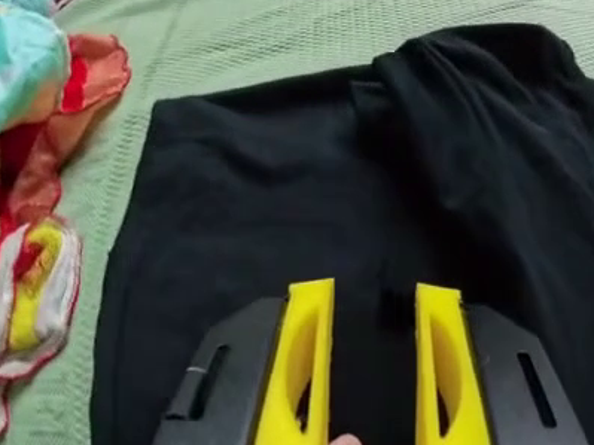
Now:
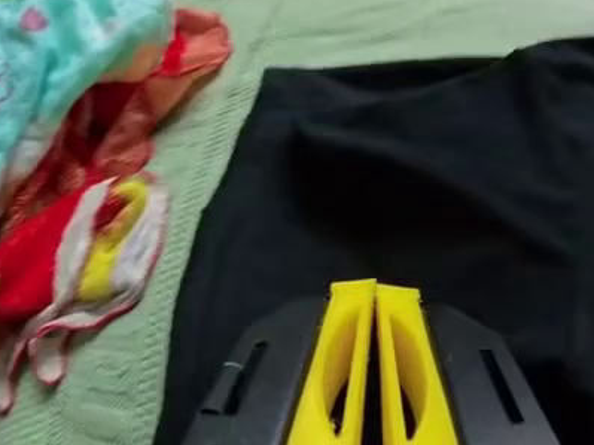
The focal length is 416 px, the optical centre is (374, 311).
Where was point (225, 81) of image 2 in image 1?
[125, 108]
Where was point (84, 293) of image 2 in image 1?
[14, 343]
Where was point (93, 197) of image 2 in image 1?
[10, 246]
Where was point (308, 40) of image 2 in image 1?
[204, 57]
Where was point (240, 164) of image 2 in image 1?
[136, 206]
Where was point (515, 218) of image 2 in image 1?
[392, 233]
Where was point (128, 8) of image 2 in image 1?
[23, 52]
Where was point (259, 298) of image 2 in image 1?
[162, 340]
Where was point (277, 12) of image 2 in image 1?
[174, 29]
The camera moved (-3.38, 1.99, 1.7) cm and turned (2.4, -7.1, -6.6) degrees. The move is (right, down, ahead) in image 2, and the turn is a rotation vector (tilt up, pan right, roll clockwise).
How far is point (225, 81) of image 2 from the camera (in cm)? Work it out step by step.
Same point in image 1: (125, 108)
Lens distortion: too large to triangulate
Depth: about 40.2 cm
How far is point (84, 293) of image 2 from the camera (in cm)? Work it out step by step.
Same point in image 1: (14, 343)
Lens distortion: too large to triangulate
Depth: about 28.9 cm
